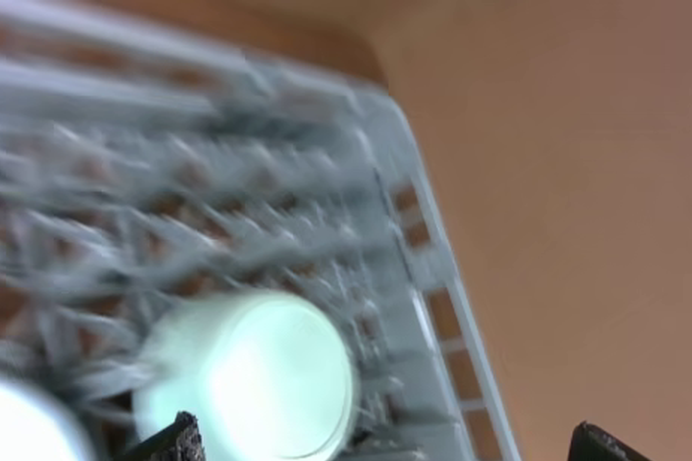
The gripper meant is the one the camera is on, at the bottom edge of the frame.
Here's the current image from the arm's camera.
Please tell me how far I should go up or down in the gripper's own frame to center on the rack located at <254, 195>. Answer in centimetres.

3.4cm down

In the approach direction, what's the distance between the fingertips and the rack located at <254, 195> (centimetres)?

Roughly 29.2cm

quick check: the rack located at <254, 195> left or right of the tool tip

Left

